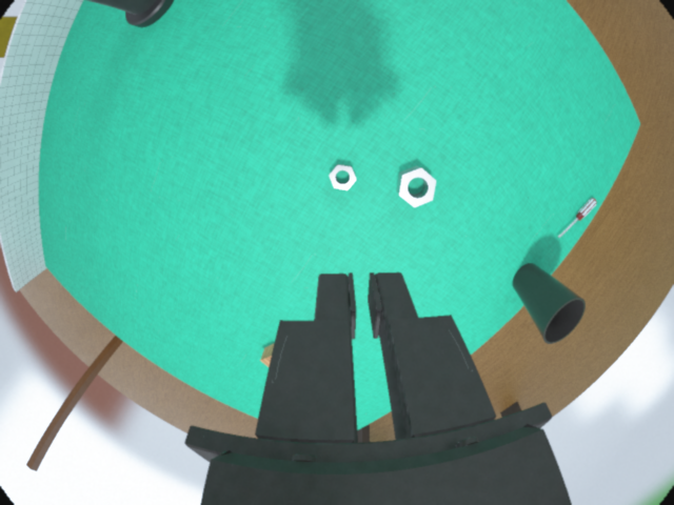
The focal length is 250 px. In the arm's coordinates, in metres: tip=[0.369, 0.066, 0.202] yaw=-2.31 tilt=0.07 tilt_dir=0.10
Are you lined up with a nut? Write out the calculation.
Nut: pixel (340, 183)
Going straight down, the gripper lands at: (354, 191)
Error right in the picture: about -0.016 m
Error up in the picture: about 0.011 m
Picture right, in the arm's axes = (cos(yaw), sin(yaw)) = (cos(-2.31), sin(-2.31)) = (-0.674, -0.739)
Picture up, in the arm's axes = (-sin(yaw), cos(yaw)) = (0.739, -0.674)
Move = error right * picture right + error up * picture up = -0.016 * (-0.674, -0.739) + 0.011 * (0.739, -0.674) = (0.019, 0.004) m
New position = tip + move = (0.369, 0.066) + (0.019, 0.004) = (0.388, 0.070) m
Length of the move = sqrt(0.019^2 + 0.004^2) = 0.019 m
Lined up (within 0.02 m)? 0.019 < 0.02, so yes
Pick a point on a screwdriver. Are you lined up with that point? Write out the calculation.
Screwdriver: pixel (581, 213)
Going straight down, the gripper lands at: (354, 191)
Error right in the picture: about 0.357 m
Error up in the picture: about -0.002 m
Picture right, in the arm's axes = (cos(yaw), sin(yaw)) = (cos(-2.31), sin(-2.31)) = (-0.674, -0.739)
Picture up, in the arm's axes = (-sin(yaw), cos(yaw)) = (0.739, -0.674)
Move = error right * picture right + error up * picture up = 0.357 * (-0.674, -0.739) + (-0.002) * (0.739, -0.674) = (-0.242, -0.262) m
New position = tip + move = (0.369, 0.066) + (-0.242, -0.262) = (0.127, -0.196) m
Length of the move = sqrt((-0.242)^2 + (-0.262)^2) = 0.357 m
Lined up (within 0.02 m)? 0.357 >= 0.02, so no
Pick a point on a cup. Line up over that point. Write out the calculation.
Cup: pixel (548, 302)
Going straight down, the gripper lands at: (354, 191)
Error right in the picture: about 0.245 m
Error up in the picture: about -0.100 m
Picture right, in the arm's axes = (cos(yaw), sin(yaw)) = (cos(-2.31), sin(-2.31)) = (-0.674, -0.739)
Picture up, in the arm's axes = (-sin(yaw), cos(yaw)) = (0.739, -0.674)
Move = error right * picture right + error up * picture up = 0.245 * (-0.674, -0.739) + (-0.100) * (0.739, -0.674) = (-0.239, -0.114) m
New position = tip + move = (0.369, 0.066) + (-0.239, -0.114) = (0.130, -0.048) m
Length of the move = sqrt((-0.239)^2 + (-0.114)^2) = 0.265 m
Lined up already (within 0.02 m)? 0.265 >= 0.02, so no
